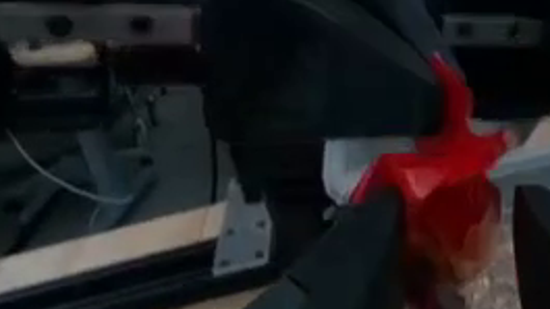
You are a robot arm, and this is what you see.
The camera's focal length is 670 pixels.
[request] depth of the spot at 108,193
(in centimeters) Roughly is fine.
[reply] approx. 295 cm
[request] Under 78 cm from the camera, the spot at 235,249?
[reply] yes
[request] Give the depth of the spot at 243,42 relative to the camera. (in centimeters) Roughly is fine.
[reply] approx. 18 cm
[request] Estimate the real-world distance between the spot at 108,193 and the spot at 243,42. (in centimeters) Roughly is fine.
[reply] approx. 285 cm
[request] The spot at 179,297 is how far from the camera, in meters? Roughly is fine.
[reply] approx. 0.61 m
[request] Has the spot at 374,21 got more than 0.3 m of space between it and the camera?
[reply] no
